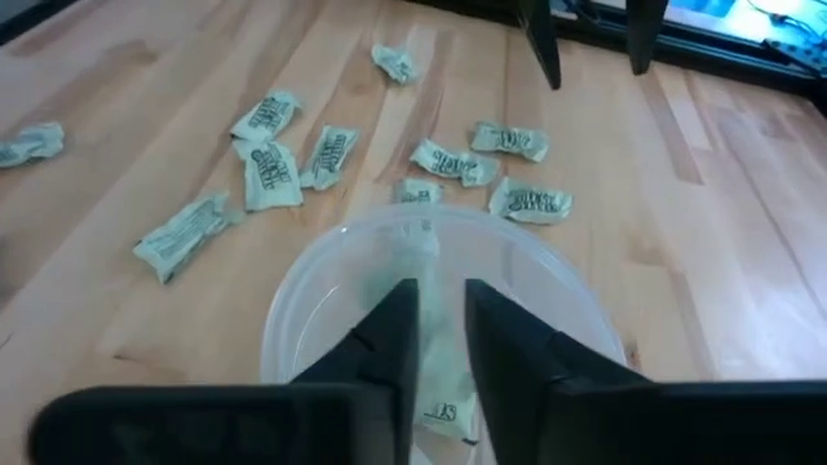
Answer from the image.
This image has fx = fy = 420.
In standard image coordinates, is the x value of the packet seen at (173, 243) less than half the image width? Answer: yes
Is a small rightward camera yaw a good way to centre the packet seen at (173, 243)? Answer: no
